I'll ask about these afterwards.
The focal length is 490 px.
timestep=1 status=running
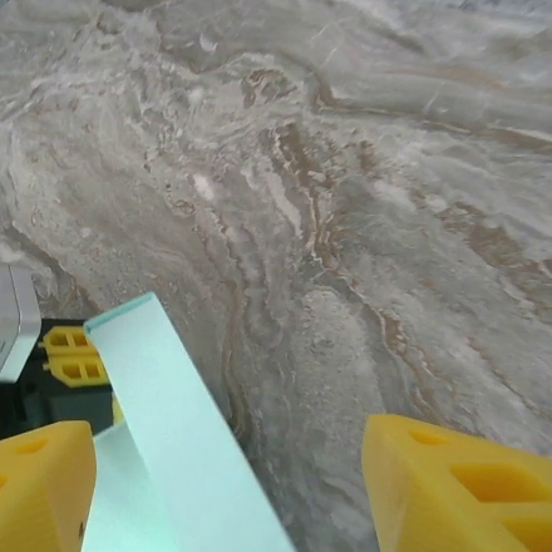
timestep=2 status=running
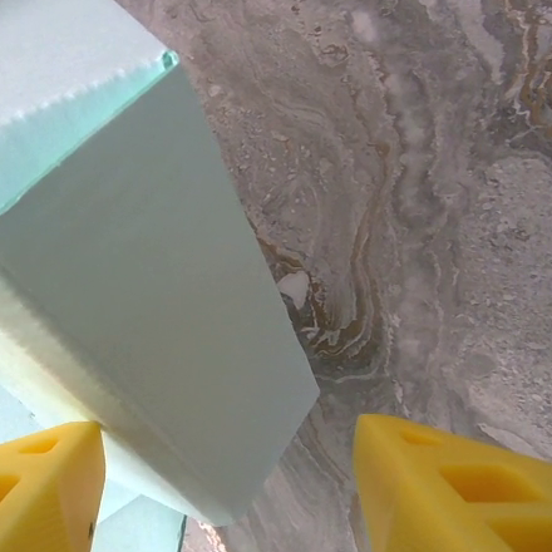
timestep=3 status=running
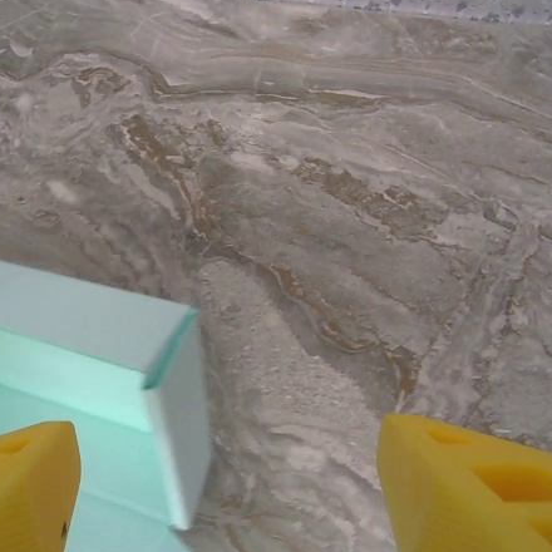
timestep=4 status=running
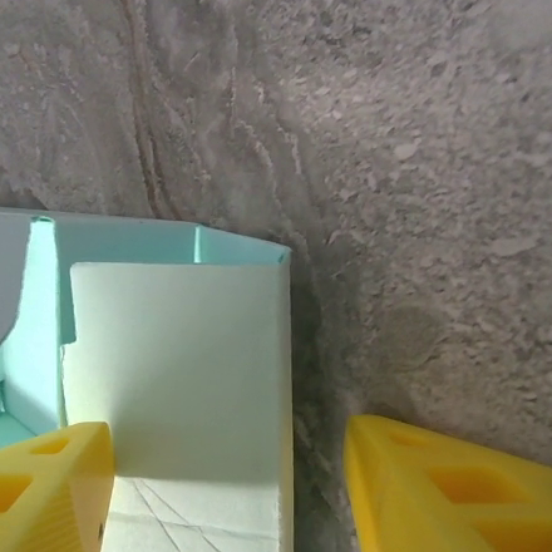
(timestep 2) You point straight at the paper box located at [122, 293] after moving 0.02 m to the left and 0.03 m up.
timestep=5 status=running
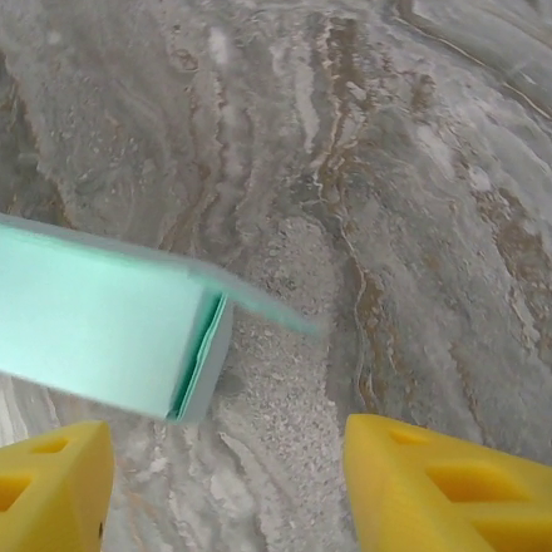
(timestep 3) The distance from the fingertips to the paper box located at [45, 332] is 0.11 m.
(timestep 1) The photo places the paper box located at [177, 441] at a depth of 0.21 m.
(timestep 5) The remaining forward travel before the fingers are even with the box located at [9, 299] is 0.04 m.
